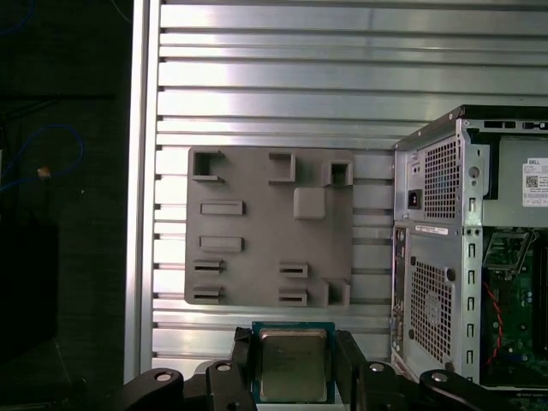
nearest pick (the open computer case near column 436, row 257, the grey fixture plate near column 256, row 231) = The open computer case
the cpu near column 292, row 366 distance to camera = 147 mm
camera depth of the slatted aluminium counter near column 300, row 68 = 453 mm
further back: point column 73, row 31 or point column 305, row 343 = Point column 73, row 31
